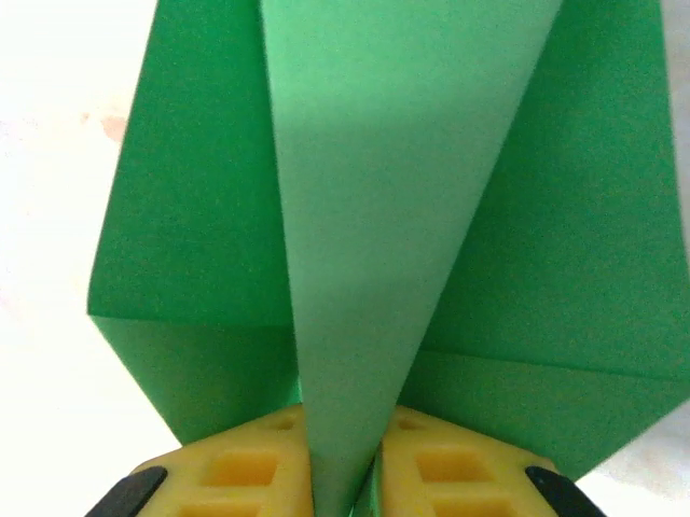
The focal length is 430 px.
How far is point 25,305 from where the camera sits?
13.7cm

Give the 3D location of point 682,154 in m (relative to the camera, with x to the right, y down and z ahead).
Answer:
(0.058, -0.019, 0.072)

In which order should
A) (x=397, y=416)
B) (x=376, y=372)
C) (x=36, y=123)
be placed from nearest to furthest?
(x=376, y=372) < (x=397, y=416) < (x=36, y=123)

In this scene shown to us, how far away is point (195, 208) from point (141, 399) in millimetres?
90

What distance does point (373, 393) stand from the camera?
0.201 ft

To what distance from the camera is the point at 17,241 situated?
0.13 metres

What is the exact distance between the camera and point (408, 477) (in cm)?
6.2

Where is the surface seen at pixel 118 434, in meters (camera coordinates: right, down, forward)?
(-0.075, 0.057, 0.139)

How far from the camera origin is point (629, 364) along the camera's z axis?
0.06 meters

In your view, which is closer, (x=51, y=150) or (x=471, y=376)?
(x=471, y=376)

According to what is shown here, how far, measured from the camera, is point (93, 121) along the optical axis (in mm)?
110

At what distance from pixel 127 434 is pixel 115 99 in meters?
0.10

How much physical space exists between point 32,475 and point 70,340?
7.0cm

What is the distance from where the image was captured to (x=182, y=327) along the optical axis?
68 mm

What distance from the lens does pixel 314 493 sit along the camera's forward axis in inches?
2.92

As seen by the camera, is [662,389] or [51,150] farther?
[51,150]
